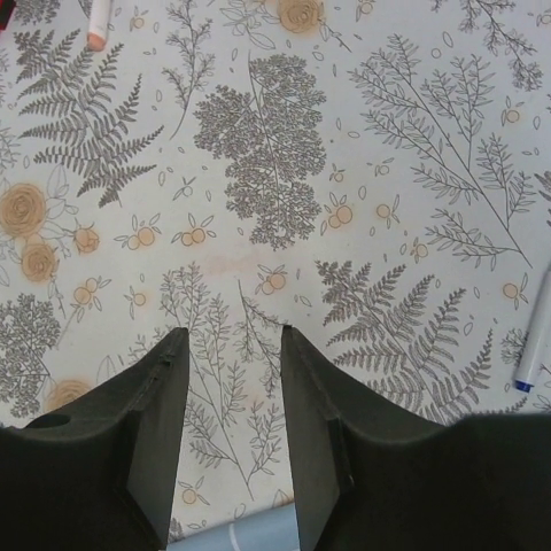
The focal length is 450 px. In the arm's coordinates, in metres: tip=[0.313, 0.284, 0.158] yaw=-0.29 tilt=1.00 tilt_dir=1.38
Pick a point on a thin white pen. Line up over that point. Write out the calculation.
Thin white pen: pixel (541, 324)
Going straight down, the gripper lands at: (272, 338)
Error right in the image: about 0.158 m
Error up in the image: about 0.008 m
Image right, in the arm's axes = (cos(yaw), sin(yaw)) = (cos(-0.29), sin(-0.29)) = (0.958, -0.286)
Image up, in the arm's axes = (-sin(yaw), cos(yaw)) = (0.286, 0.958)
Move = error right * image right + error up * image up = 0.158 * (0.958, -0.286) + 0.008 * (0.286, 0.958) = (0.154, -0.038) m
Target = tip + move = (0.313, 0.284) + (0.154, -0.038) = (0.467, 0.246) m
Length of the move = sqrt(0.154^2 + (-0.038)^2) = 0.159 m
Already lined up (within 0.02 m)? 0.159 >= 0.02, so no
